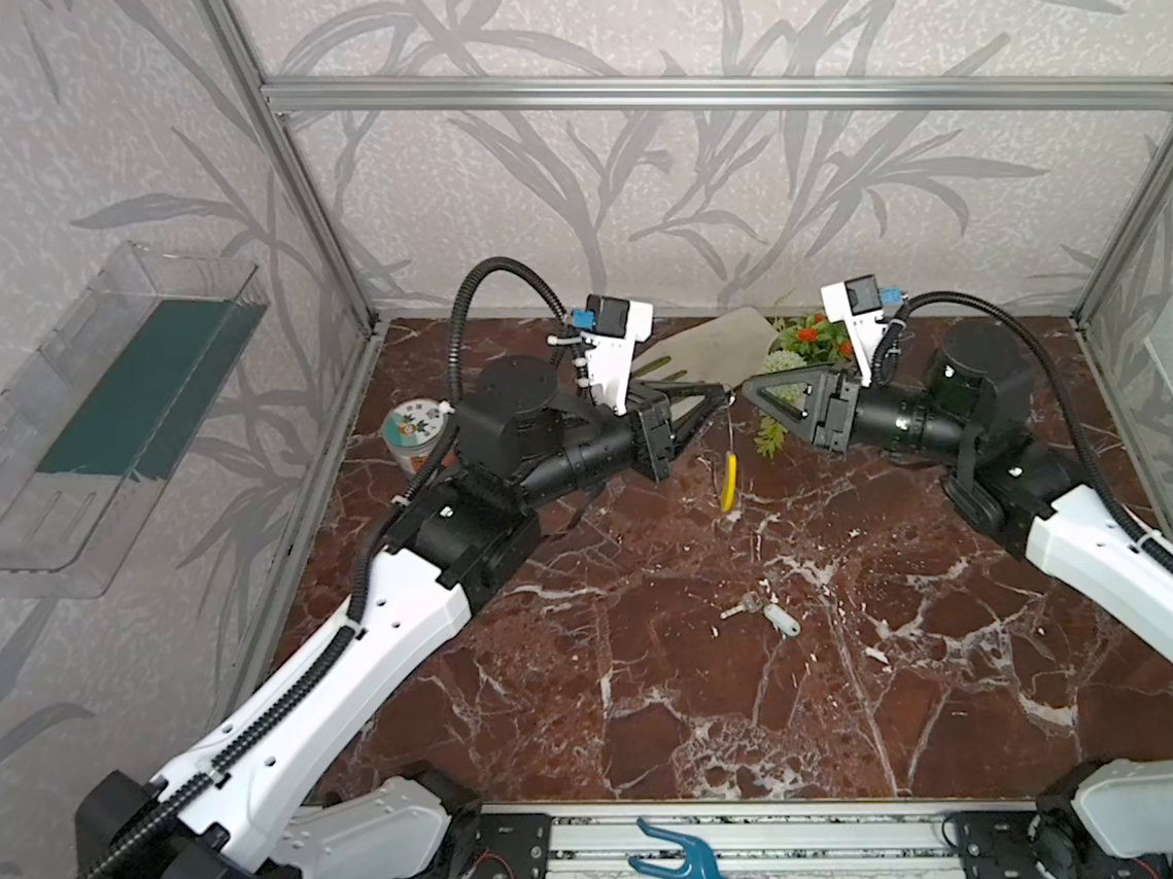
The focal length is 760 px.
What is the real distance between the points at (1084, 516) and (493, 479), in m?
0.418
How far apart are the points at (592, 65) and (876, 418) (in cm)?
61.6
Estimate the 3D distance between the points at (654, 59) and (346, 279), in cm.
59.6
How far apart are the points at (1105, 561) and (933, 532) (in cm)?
48.3
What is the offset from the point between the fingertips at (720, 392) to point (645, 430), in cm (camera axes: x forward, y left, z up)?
-8.7, 6.0, -2.8
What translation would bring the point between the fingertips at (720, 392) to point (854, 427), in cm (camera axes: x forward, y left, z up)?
-2.8, -11.2, -2.9
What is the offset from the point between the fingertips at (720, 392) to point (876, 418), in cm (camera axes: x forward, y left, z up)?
-3.6, -12.9, -2.1
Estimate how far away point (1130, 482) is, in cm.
104.7
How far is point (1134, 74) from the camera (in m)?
0.977
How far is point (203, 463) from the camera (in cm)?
88.9
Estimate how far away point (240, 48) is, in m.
0.906
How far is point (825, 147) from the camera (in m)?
1.063
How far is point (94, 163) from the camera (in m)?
0.728
